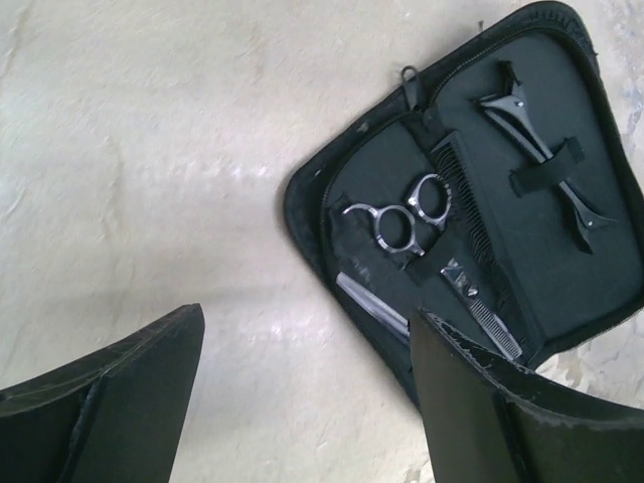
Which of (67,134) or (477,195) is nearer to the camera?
(67,134)

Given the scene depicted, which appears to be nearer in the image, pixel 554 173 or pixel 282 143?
pixel 282 143

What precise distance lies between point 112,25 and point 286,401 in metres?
0.18

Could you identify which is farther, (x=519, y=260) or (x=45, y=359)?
(x=519, y=260)

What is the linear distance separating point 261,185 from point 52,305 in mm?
98

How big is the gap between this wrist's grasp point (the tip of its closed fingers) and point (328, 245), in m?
0.07

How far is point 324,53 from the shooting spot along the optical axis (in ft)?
0.69

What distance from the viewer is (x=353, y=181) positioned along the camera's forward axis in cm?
21.5

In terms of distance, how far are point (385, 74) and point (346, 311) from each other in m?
0.13

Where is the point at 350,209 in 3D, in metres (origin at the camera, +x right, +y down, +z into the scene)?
(0.014, -0.016, 0.214)

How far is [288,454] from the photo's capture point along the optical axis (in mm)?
223

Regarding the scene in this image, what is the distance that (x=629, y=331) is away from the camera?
0.37 m

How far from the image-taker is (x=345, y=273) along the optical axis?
0.713 feet

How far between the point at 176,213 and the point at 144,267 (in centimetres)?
2.6

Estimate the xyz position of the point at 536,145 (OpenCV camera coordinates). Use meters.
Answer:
(0.119, -0.053, 0.237)

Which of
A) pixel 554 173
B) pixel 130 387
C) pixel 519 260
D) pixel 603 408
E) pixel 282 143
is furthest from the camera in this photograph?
pixel 519 260

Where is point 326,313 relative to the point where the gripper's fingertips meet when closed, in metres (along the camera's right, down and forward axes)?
(0.008, 0.012, 0.077)

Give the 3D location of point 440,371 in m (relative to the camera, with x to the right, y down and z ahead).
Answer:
(0.029, 0.032, 0.105)

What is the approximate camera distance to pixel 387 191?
225 mm

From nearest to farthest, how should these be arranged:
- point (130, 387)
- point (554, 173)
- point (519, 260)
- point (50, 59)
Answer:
point (130, 387), point (50, 59), point (554, 173), point (519, 260)

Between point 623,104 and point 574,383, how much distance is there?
222mm

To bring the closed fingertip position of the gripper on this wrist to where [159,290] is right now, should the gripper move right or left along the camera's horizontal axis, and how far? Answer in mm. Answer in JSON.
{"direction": "left", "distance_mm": 64}

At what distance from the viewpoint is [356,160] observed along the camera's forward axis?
0.21 m

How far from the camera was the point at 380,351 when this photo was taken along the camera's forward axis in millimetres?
232

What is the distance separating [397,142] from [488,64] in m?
0.07

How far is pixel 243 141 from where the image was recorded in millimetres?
196

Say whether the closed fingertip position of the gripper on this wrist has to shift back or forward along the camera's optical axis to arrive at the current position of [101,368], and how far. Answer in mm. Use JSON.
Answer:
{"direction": "back", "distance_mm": 59}
